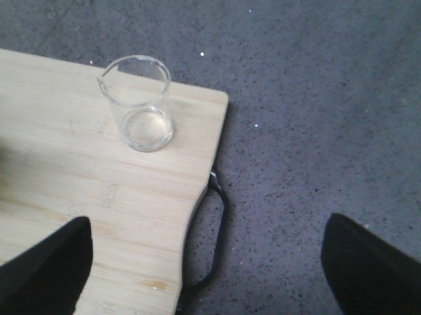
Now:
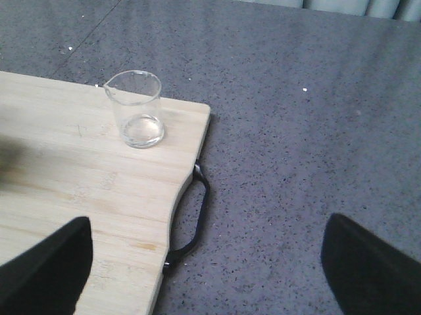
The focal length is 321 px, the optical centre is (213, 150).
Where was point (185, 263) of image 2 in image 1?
[200, 299]
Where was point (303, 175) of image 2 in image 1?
[338, 185]
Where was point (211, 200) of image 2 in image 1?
[230, 217]
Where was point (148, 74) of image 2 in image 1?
[154, 61]
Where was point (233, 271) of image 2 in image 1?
[256, 310]
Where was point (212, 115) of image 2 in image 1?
[229, 103]
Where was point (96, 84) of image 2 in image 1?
[90, 61]
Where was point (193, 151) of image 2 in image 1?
[208, 156]
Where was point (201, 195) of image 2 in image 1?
[218, 210]
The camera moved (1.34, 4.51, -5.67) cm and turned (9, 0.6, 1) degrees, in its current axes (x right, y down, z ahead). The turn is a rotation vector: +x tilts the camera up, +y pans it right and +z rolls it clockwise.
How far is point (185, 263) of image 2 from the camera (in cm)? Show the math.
Match in image 1: (200, 299)
Lens distortion: small
With the camera's turn undone = (200, 299) rotated by (-9, -0.6, -1) degrees = (199, 366)
Disparity in y = 366 - 263 = 103 px
Pixels from centre = 366 - 150 = 216 px
Depth = (focal length * move down - pixels from centre * move ahead) / disparity = (321 * 4.51 - 216 * (-5.67)) / 103 = (1447.71 - (-1224.72)) / 103 = 2672.43 / 103 = 25.9 cm
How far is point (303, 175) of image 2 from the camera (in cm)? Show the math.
Match in image 1: (338, 185)
Lens distortion: small
With the camera's turn undone = (338, 185) rotated by (-9, -0.6, -1) degrees = (339, 235)
Disparity in y = 235 - 175 = 60 px
Pixels from centre = 235 - 150 = 85 px
Depth = (focal length * move down - pixels from centre * move ahead) / disparity = (321 * 4.51 - 85 * (-5.67)) / 60 = (1447.71 - (-481.95)) / 60 = 1929.66 / 60 = 32.2 cm
